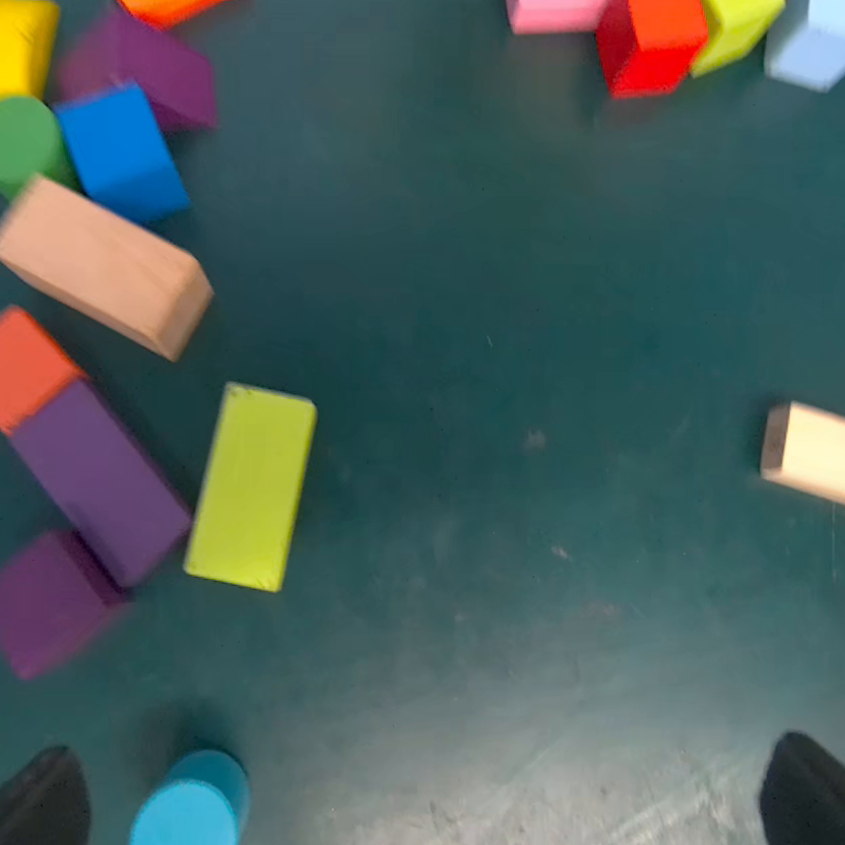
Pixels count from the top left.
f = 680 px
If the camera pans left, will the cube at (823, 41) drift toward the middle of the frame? no
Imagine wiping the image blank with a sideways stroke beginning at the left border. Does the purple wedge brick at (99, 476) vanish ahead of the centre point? yes
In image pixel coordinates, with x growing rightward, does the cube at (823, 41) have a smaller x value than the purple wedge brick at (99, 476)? no
